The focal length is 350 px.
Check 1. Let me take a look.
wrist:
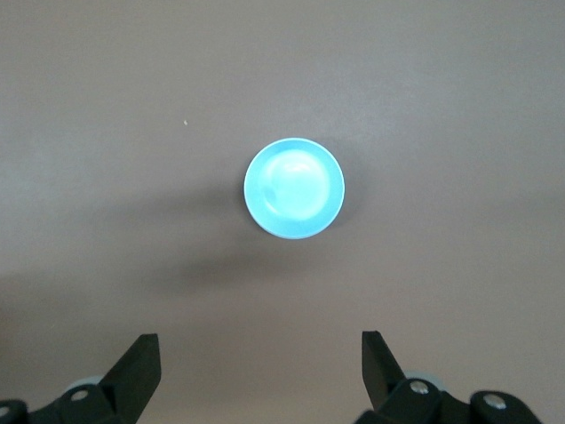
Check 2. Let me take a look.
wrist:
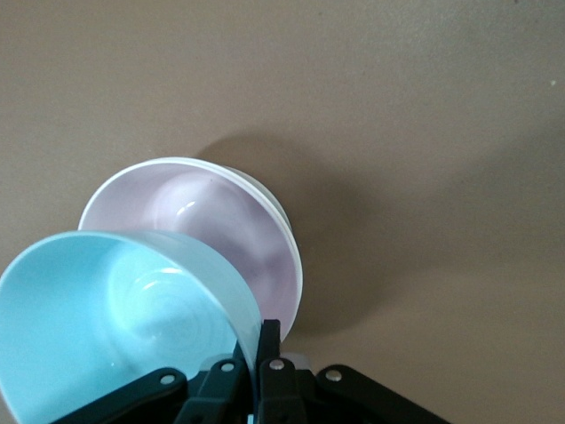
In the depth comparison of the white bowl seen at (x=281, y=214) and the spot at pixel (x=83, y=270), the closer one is the spot at pixel (x=83, y=270).
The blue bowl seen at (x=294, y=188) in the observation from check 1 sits 45 centimeters from the camera.
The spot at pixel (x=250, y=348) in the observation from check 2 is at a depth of 13 centimeters.
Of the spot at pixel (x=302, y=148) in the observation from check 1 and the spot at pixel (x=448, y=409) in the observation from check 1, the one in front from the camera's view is the spot at pixel (x=448, y=409) in the observation from check 1.
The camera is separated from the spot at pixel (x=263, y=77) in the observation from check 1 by 43 centimeters.
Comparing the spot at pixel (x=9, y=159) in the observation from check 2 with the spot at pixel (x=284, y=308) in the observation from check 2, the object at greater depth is the spot at pixel (x=9, y=159) in the observation from check 2.
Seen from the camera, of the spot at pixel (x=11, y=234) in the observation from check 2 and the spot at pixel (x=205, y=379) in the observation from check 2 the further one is the spot at pixel (x=11, y=234) in the observation from check 2.
